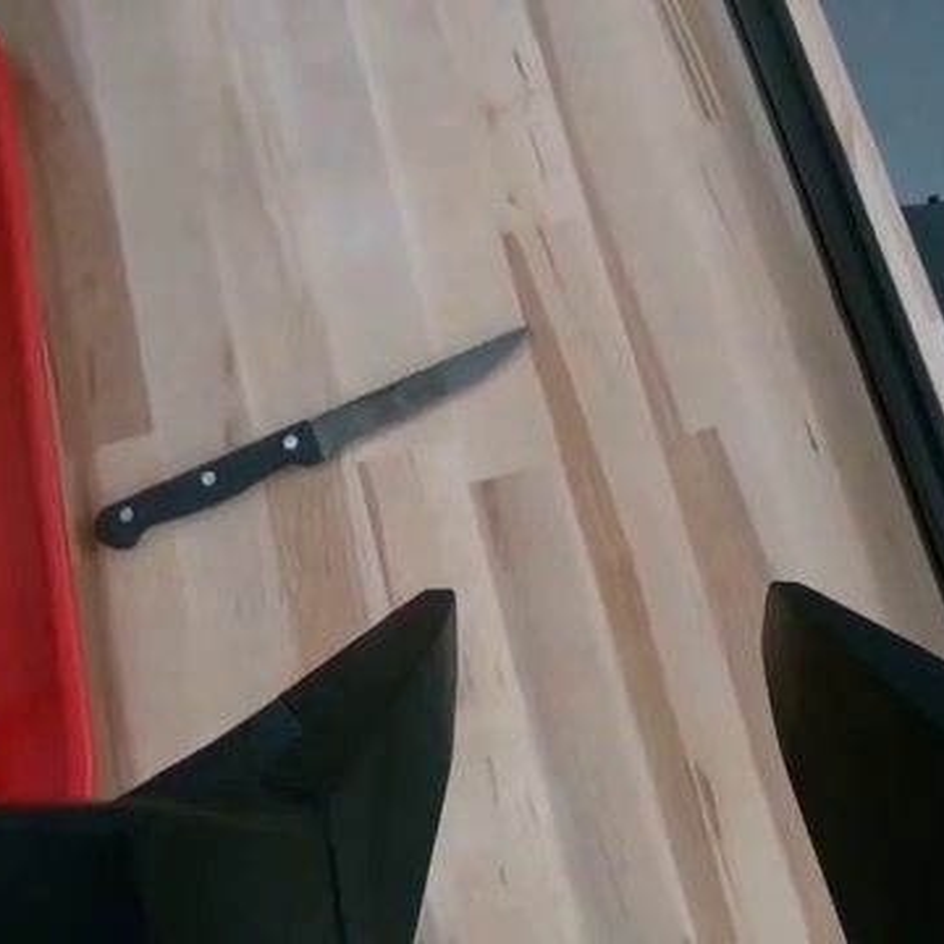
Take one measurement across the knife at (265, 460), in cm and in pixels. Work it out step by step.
True size ≈ 20.4 cm
Edge pixels: (96, 536), (515, 350)
Size in pixels = √((515 - 96)² + (536 - 350)²) = 458 px
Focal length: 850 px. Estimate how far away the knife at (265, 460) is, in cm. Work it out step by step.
Depth = focal length · true size / size in pixels = 850 · 20.4 / 458 = 37.9 cm
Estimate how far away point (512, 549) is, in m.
0.375
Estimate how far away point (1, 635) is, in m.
0.373
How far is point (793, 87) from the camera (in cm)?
40.3
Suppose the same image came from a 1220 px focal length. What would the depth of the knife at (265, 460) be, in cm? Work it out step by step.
Depth = focal length · true size / size in pixels = 1220 · 20.4 / 458 = 54.3 cm
